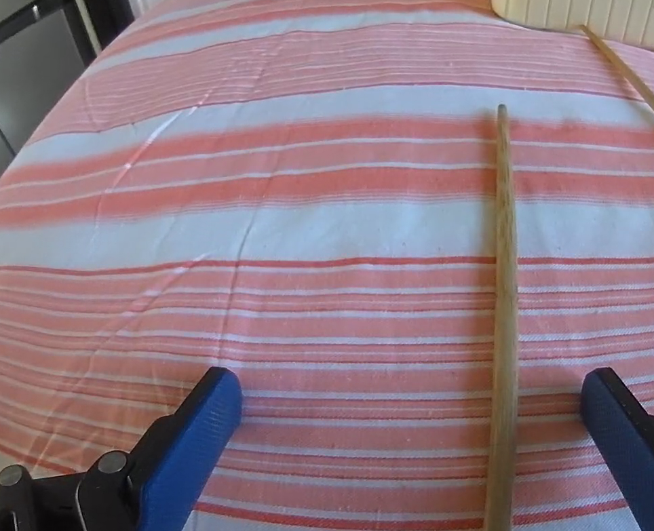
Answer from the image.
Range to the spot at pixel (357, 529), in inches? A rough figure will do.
4 inches

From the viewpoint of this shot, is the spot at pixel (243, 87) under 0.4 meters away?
yes

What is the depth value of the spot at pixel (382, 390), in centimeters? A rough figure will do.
11 centimeters

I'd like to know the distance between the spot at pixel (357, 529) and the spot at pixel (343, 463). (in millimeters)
18 millimeters

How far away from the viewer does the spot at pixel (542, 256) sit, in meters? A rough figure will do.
0.13 meters

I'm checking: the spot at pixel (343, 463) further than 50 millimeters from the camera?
yes

